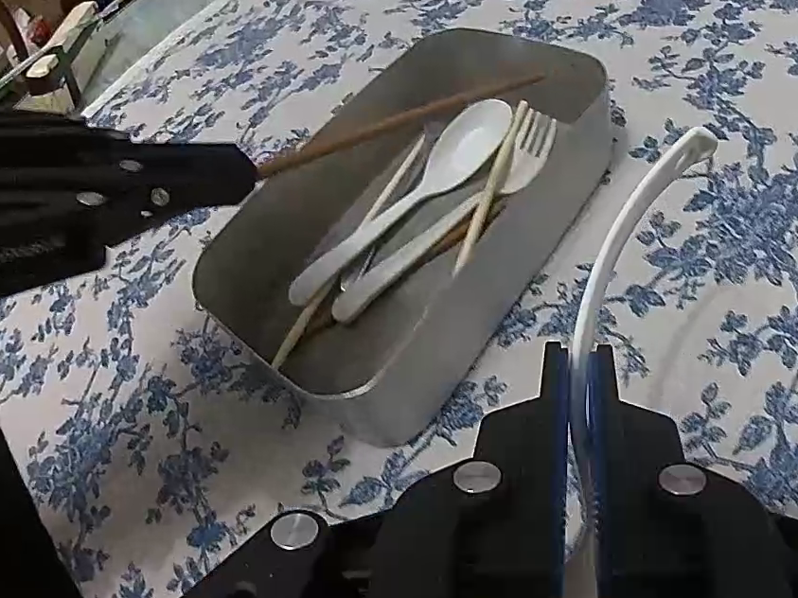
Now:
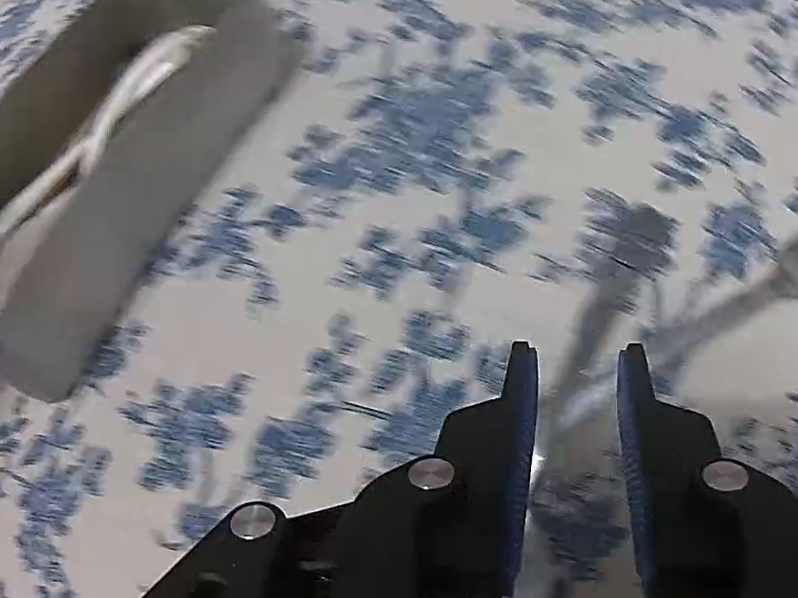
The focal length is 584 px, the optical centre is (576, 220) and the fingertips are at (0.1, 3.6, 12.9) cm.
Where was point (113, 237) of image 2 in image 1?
[481, 300]
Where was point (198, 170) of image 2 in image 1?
[550, 244]
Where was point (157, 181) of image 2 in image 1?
[523, 252]
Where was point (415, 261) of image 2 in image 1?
[764, 343]
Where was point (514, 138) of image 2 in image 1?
out of view
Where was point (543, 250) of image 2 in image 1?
out of view
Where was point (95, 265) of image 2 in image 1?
[463, 326]
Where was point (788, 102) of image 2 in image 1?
out of view
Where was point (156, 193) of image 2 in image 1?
[521, 264]
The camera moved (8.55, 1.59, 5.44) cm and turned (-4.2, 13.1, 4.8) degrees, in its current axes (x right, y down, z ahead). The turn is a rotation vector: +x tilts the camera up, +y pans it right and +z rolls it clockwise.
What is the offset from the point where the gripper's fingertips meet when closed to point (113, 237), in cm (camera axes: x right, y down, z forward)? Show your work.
Same point in image 1: (481, 300)
Lens distortion: too large to triangulate
Estimated depth ≈ 16.8 cm
Right of the camera ≈ -17.4 cm
Down from the camera ≈ 0.6 cm
Offset = (right, down, depth) - fingertips = (-17.4, 0.6, 16.8) - (0.1, 3.6, 12.9) = (-17.5, -3.0, 3.9) cm
If I closed now, would that point be between the fingertips? no
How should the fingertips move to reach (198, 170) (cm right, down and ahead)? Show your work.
Same point in image 1: (550, 244)
Lens distortion: too large to triangulate
Estimated depth ≈ 20.8 cm
Right of the camera ≈ -15.9 cm
Down from the camera ≈ -2.1 cm
Offset = (right, down, depth) - fingertips = (-15.9, -2.1, 20.8) - (0.1, 3.6, 12.9) = (-16.0, -5.7, 7.9) cm
If I closed now, would that point be between the fingertips? no
